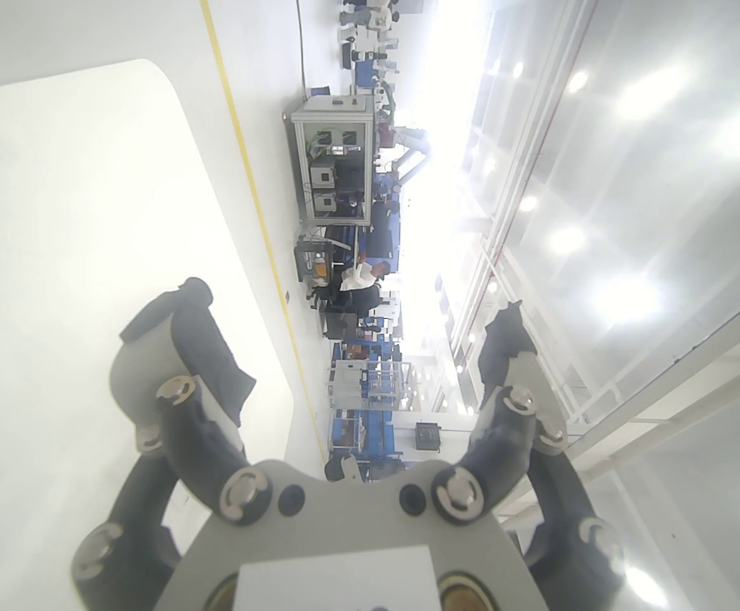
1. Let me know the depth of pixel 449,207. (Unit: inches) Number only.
262.8
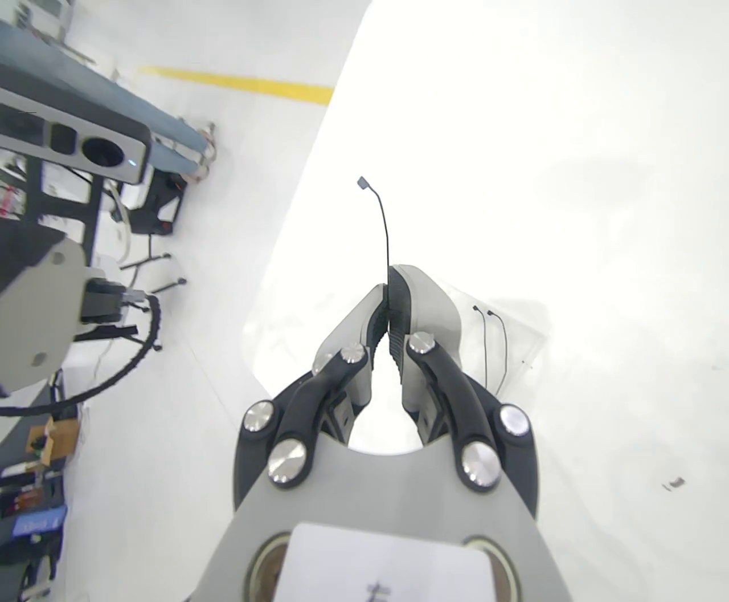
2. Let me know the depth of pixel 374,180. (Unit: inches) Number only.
12.2
